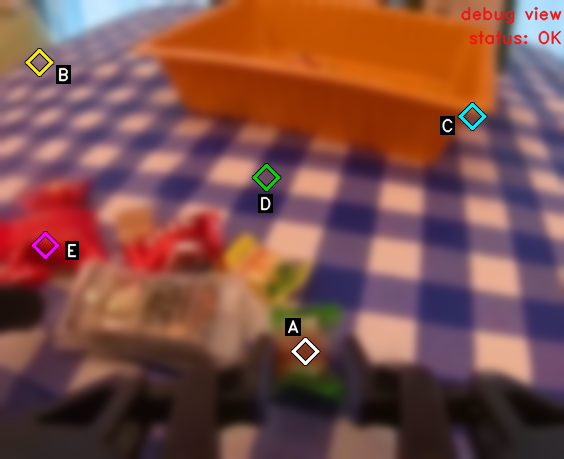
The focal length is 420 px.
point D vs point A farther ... point D
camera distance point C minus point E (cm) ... 16
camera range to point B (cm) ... 51
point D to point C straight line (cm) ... 20
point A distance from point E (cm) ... 14
